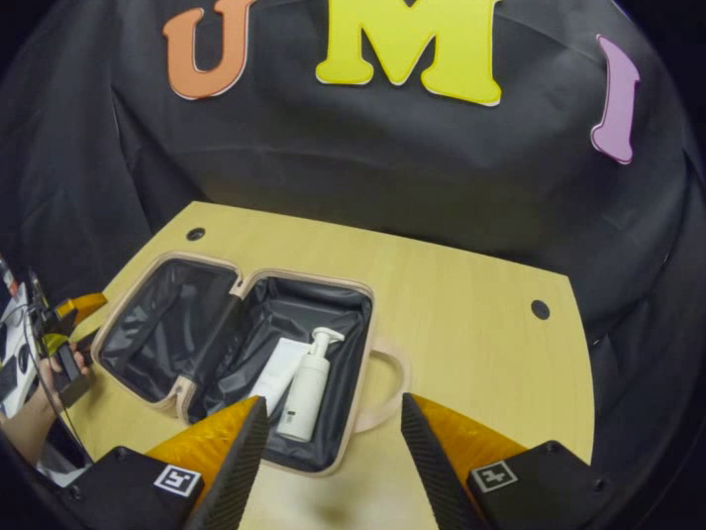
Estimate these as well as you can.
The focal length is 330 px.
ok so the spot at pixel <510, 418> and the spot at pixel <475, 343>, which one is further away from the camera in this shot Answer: It's the spot at pixel <475, 343>.
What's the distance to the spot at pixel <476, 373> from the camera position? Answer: The spot at pixel <476, 373> sits about 48.9 centimetres away.
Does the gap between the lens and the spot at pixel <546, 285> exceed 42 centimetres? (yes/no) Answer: yes
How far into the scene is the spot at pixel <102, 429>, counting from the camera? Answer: Close to 31.8 centimetres.
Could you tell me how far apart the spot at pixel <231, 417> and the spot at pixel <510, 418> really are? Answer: roughly 47.7 centimetres
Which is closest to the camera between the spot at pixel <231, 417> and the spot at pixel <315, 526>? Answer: The closer one is the spot at pixel <231, 417>.
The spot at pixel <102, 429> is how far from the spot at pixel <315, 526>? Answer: I'd say 35.4 centimetres.
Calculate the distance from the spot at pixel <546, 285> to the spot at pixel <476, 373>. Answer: I'd say 34.0 centimetres.
